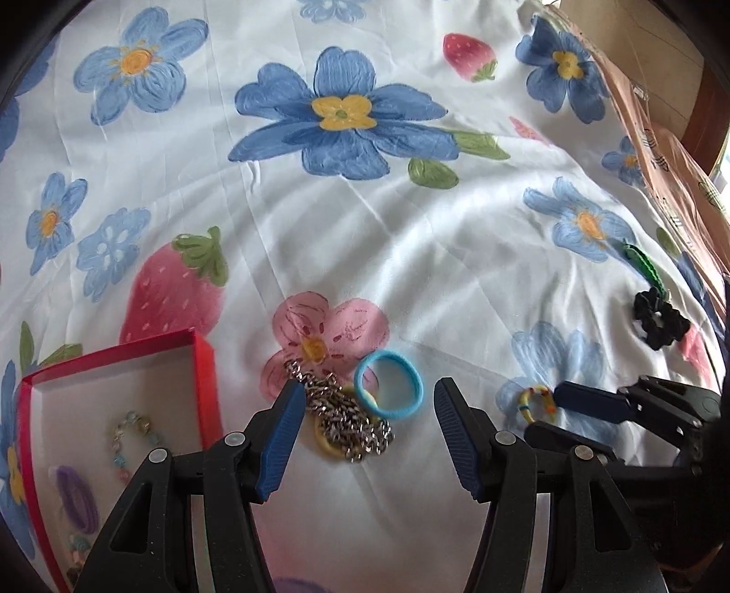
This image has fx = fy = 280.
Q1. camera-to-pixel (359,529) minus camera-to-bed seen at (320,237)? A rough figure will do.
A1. -3 inches.

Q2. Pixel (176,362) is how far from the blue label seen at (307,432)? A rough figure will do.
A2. I don't see the blue label anywhere in the frame.

